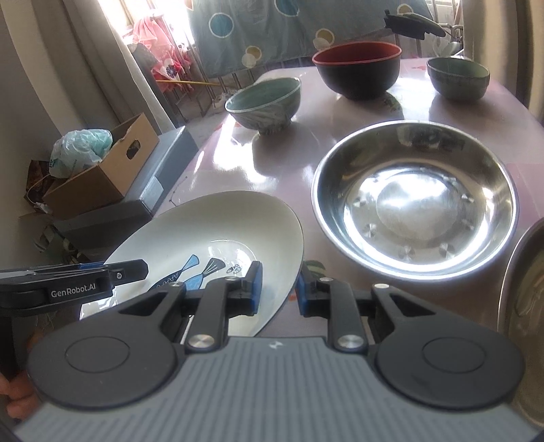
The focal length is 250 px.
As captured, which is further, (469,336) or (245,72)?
(245,72)

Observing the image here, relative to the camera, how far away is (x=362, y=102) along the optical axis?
0.400 metres

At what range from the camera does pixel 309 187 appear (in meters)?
0.302

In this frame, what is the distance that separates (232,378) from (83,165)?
0.971 metres

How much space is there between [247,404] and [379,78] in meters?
0.442

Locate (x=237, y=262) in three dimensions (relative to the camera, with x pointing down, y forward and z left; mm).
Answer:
(40, 194, 31)

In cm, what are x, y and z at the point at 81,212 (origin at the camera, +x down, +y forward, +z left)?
(0.8, 69.0, 67.4)

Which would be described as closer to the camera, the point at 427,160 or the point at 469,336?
the point at 469,336

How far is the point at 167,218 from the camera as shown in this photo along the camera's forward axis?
0.224 metres

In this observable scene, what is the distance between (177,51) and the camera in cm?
206.7

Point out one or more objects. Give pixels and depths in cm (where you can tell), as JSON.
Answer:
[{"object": "red-and-black bowl", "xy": [357, 68], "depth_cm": 34.7}, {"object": "white plate", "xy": [211, 221], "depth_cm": 21.9}, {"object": "steel bowl", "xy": [415, 201], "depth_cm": 22.3}, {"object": "green patterned bowl", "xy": [265, 105]}, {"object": "small green bowl", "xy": [457, 78], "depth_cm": 29.1}]

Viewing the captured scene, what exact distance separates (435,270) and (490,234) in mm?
59

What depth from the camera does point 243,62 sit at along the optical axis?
186.2 cm

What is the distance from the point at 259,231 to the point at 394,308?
0.135m

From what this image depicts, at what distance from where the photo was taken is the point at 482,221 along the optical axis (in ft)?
0.563

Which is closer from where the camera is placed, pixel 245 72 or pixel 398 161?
pixel 398 161

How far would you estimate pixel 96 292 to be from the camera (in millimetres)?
158

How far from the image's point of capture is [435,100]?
1.149 feet
